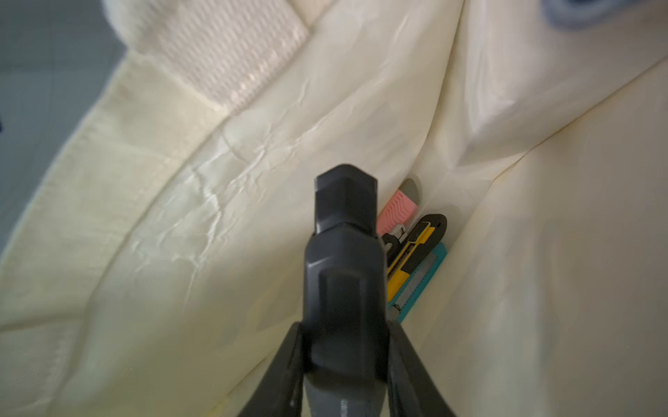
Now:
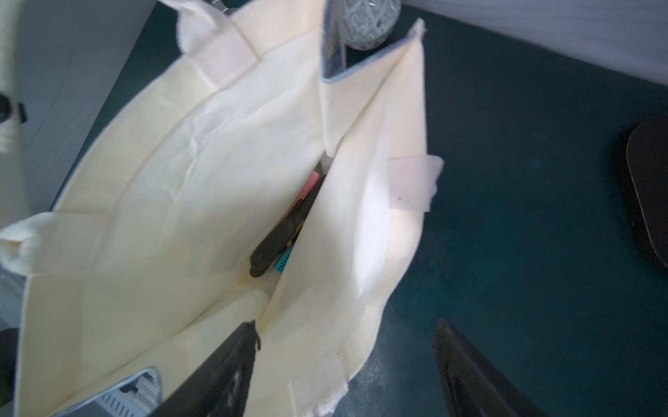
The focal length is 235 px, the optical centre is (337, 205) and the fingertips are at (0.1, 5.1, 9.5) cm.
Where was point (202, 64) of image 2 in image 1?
[180, 65]
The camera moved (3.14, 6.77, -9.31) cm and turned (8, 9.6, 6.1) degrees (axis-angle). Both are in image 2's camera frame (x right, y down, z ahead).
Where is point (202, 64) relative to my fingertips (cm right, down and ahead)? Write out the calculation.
Match in image 1: (180, 65)
Lens distortion: small
With the camera's turn undone = (180, 65) rotated by (-8, -9.6, -6.1) degrees = (116, 111)
Disparity in x = 116 - 202 = -86 px
Pixels from centre = 116 - 337 = -221 px
Depth = (focal length × move right - pixels from centre × move ahead) / disparity = (235 × 3.14 - (-221) × (-9.31)) / (-86) = (737.9 - 2057.51) / (-86) = -1319.61 / (-86) = 15.3 cm
Right of the camera ≈ -8.8 cm
Down from the camera ≈ -8.6 cm
From the fingertips = (right, down, depth) - fingertips = (-8.8, -8.6, 15.3) - (0.1, 5.1, 9.5) = (-8.9, -13.7, 5.8) cm
Would the fingertips close on that exact spot? no
